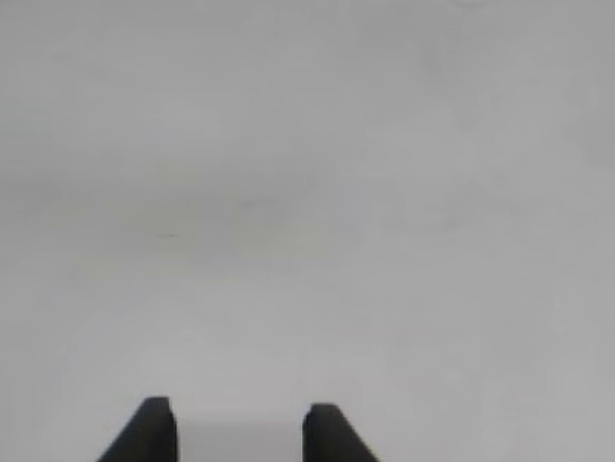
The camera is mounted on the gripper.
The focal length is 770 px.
**Let me know the depth of the spot at pixel (508, 386). Answer in millimetres.**
303 millimeters.

**Is the spot at pixel (102, 358) less than 560 millimeters away from where the picture was taken?**
Yes.

**Say whether the spot at pixel (45, 402) sits closer to the lens than the spot at pixel (561, 59) does.**
Yes.

**Answer this for the image: the spot at pixel (6, 359) closer to the camera than the spot at pixel (464, 114)?**
Yes.

**How far off is the spot at pixel (69, 407) from whoever took this picture? Answer in millimetres.**
286 millimeters.

